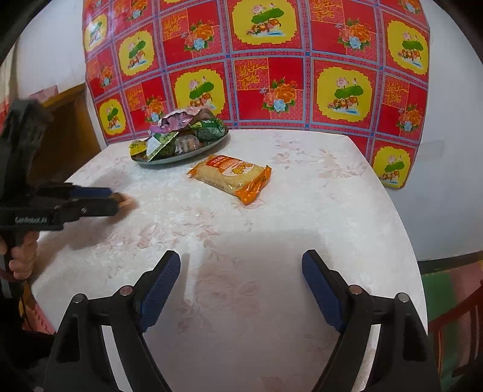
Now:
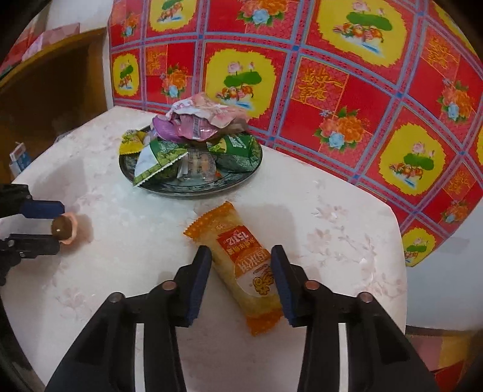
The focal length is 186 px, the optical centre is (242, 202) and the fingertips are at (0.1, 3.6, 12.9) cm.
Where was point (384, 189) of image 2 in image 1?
[334, 126]
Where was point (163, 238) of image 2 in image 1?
[172, 183]
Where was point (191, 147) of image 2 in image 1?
[179, 134]
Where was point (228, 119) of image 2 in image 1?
[198, 110]
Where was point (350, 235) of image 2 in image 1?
[306, 151]
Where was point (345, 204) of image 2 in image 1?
[299, 139]
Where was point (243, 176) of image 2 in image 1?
[217, 140]
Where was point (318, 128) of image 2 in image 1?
[263, 103]
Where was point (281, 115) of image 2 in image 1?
[235, 105]
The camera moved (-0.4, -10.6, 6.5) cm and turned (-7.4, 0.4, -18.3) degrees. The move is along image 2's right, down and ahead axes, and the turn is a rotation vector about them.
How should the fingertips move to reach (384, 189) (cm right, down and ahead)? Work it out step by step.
Same point in image 1: (334, 126)
Lens distortion: too large to triangulate
Depth ≈ 23.6 cm
Right of the camera ≈ 23.0 cm
Down from the camera ≈ -2.0 cm
From the fingertips = (right, down, depth) - fingertips = (23.0, -2.0, 23.6) - (0.1, 3.6, 12.9) = (22.9, -5.6, 10.7) cm
Is that point where the fingertips would close? no
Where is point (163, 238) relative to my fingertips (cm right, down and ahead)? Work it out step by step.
Same point in image 1: (172, 183)
Lens distortion: small
Without the rotation = (172, 183) rotated by (7.4, -0.4, 18.3) degrees = (182, 136)
Shift in y = 136 - 238 = -102 px
Pixels from centre = 136 - 202 = -66 px
Depth = (focal length · move down - pixels from centre · move ahead) / shift = (186 · (-10.6) - (-66) · 6.5) / (-102) = (-1971.6 - (-429)) / (-102) = -1542.6 / (-102) = 15.1 cm
Right of the camera ≈ -7.0 cm
Down from the camera ≈ 3.2 cm
From the fingertips = (right, down, depth) - fingertips = (-7.0, 3.2, 15.1) - (0.1, 3.6, 12.9) = (-7.1, -0.4, 2.2) cm
Is that point where the fingertips would close? no
